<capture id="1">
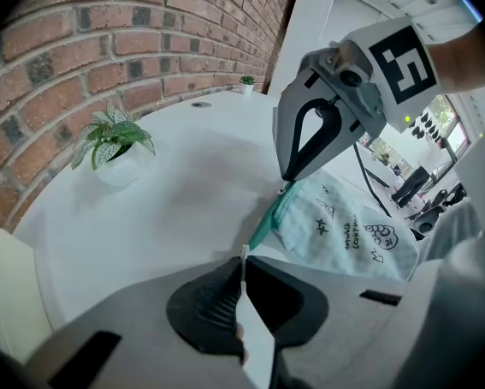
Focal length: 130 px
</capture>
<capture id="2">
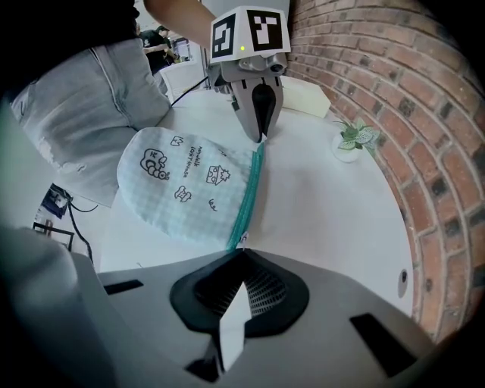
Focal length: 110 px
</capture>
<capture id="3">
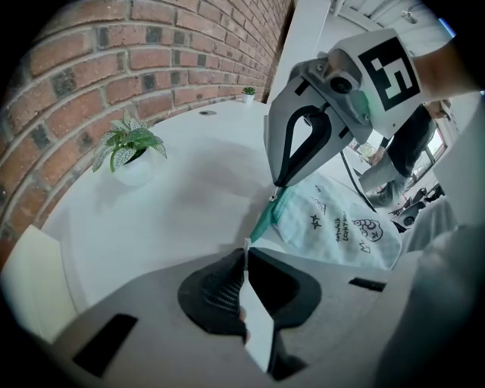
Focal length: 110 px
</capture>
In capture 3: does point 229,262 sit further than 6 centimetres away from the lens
Yes.
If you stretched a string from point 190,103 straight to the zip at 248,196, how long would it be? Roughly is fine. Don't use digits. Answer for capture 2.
Forty-one centimetres.
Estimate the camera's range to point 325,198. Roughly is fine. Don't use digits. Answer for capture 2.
Fifteen centimetres.
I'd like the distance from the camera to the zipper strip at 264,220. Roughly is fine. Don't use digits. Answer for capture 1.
Thirteen centimetres.
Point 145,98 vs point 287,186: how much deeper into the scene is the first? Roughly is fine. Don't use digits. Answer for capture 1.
Seven centimetres.
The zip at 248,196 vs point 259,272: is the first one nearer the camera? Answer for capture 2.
No.
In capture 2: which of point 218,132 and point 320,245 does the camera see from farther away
Point 218,132.
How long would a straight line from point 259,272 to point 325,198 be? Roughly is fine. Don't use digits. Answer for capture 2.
Fourteen centimetres.
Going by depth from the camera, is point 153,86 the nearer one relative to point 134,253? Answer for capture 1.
No.
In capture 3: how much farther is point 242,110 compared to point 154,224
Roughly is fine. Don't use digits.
Thirty centimetres.
